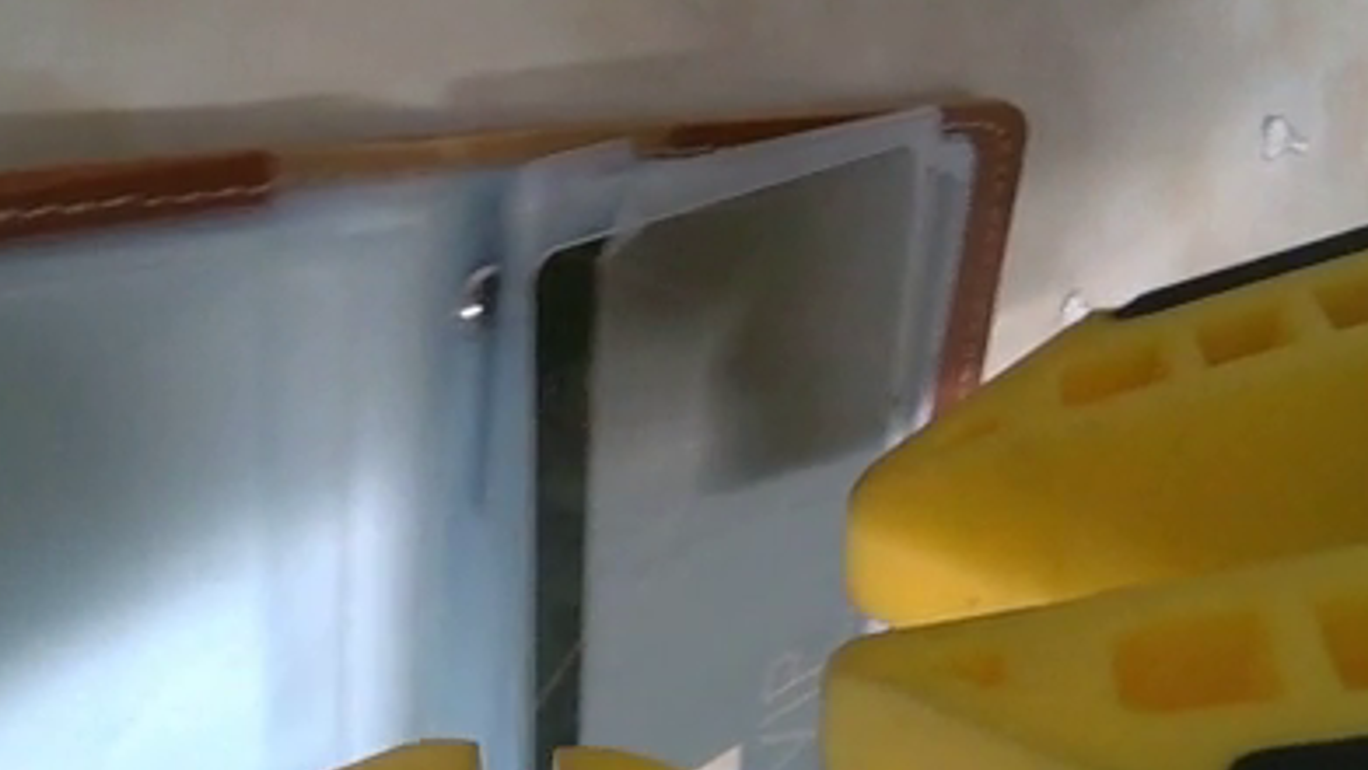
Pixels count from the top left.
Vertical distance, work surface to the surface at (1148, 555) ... 4.6 centimeters.
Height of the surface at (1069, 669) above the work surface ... 5.9 centimeters.
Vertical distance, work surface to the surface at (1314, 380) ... 5.4 centimeters.
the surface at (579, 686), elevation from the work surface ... 0.0 centimeters.
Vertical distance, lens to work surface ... 10.2 centimeters.
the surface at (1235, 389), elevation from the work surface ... 4.9 centimeters.
